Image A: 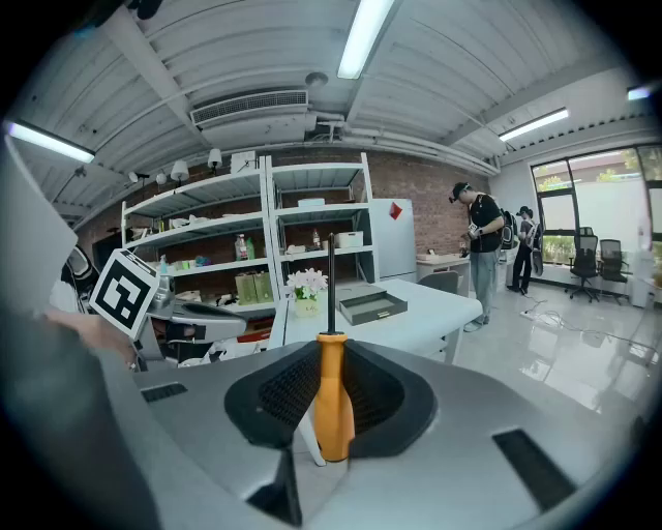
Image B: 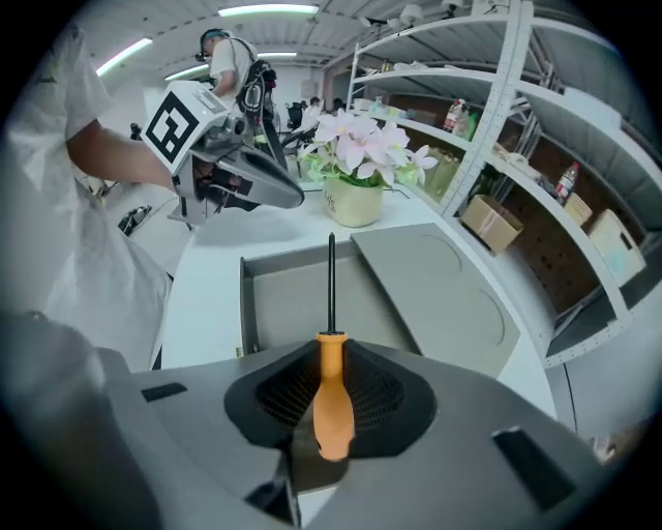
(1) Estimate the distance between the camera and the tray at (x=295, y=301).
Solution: 0.2 meters
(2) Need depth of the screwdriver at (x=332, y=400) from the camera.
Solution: 0.1 meters
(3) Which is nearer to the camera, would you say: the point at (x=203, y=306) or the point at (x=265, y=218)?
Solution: the point at (x=203, y=306)
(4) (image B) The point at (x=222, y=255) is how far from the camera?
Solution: 0.2 meters
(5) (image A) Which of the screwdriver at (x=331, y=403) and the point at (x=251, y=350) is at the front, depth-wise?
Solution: the screwdriver at (x=331, y=403)
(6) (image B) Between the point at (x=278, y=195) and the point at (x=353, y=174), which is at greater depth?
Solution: the point at (x=353, y=174)
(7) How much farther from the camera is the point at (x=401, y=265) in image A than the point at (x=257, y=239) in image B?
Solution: 1.4 meters
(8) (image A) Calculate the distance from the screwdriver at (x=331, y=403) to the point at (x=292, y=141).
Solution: 2.5 meters
